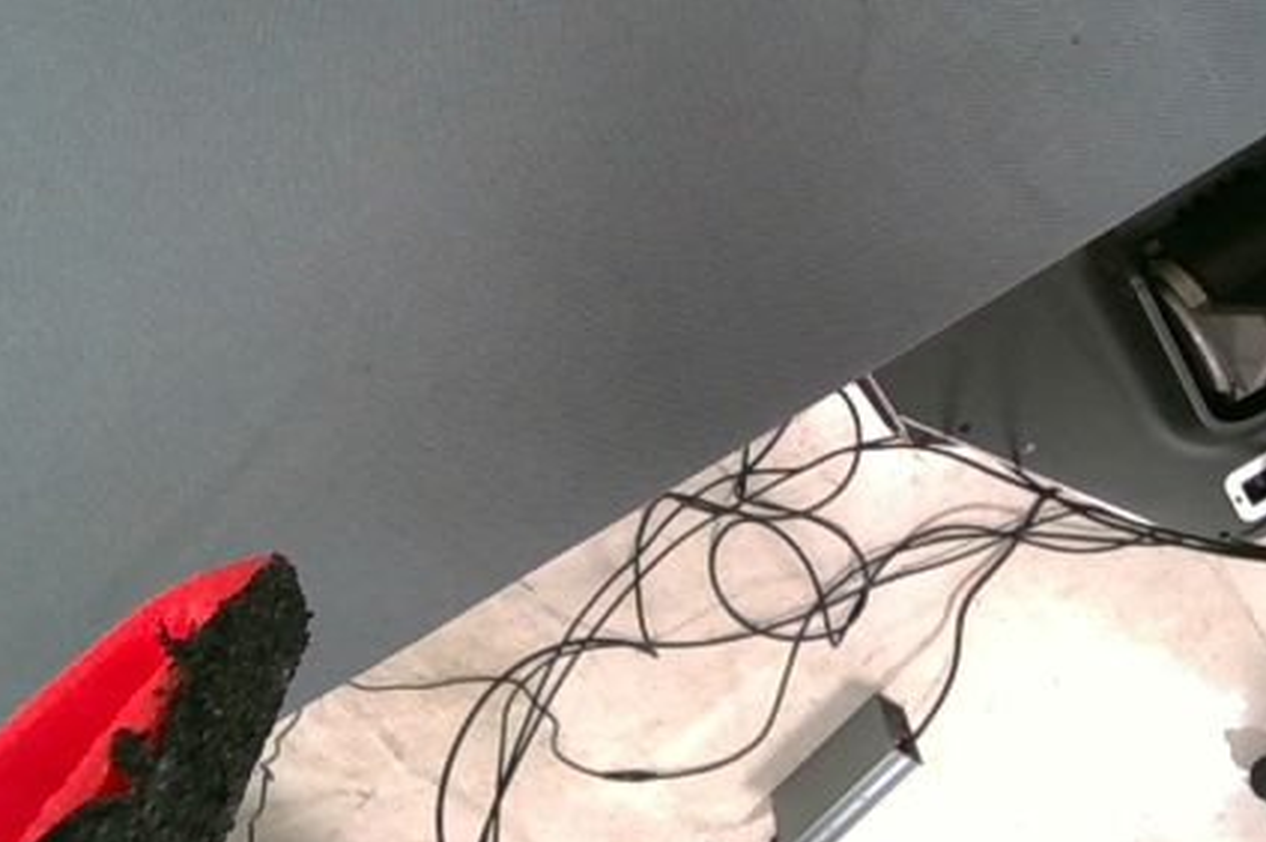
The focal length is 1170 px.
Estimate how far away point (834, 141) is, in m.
0.235
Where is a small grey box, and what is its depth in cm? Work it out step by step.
Position in the image: (843, 780)
Opposite edges: (809, 753), (866, 810)
Size in the image = √((866 − 809)² + (810 − 753)²) = 81 px
Actual size ≈ 10.4 cm
Depth = focal length × actual size / size in the image = 1170 × 10.4 / 81 = 150.2 cm
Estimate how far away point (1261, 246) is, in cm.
85.6
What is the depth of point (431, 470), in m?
0.252
